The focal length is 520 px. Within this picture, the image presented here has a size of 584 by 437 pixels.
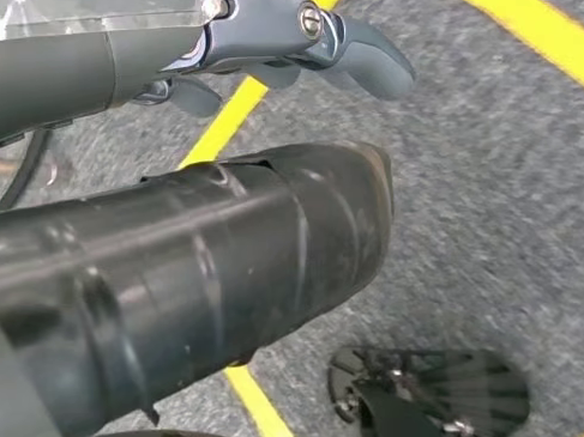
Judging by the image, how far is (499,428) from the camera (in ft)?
1.833

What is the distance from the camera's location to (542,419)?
0.560 m

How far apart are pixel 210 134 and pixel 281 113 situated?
0.406 feet

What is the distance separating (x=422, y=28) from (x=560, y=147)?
0.212 meters

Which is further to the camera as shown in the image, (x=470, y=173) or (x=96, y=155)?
(x=96, y=155)

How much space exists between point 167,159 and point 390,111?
14.48 inches

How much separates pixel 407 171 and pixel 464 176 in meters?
0.068

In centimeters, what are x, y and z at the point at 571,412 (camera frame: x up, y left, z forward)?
(-20.3, -29.2, 54.7)

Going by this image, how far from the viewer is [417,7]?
624 millimetres

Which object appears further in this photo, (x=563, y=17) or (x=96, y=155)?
(x=96, y=155)

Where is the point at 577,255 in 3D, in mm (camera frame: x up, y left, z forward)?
(-39, -297, 544)

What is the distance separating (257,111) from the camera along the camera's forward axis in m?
0.737

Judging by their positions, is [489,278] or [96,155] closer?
[489,278]

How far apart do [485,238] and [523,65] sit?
7.71 inches

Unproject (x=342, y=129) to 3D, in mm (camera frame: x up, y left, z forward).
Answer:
(115, -65, 673)

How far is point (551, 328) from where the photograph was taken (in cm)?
55.7

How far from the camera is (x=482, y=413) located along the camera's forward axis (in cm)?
55.8

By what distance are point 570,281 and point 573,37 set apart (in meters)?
0.258

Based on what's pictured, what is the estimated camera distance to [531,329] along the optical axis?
0.565m

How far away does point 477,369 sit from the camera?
0.570 metres

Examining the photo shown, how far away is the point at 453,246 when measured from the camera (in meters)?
0.604
